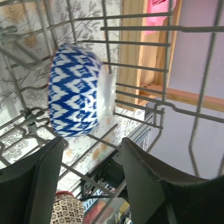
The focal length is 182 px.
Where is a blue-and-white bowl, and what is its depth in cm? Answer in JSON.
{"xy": [76, 91], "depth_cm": 17.6}
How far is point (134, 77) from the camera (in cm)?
42.1
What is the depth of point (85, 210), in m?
0.499
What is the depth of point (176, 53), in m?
0.584
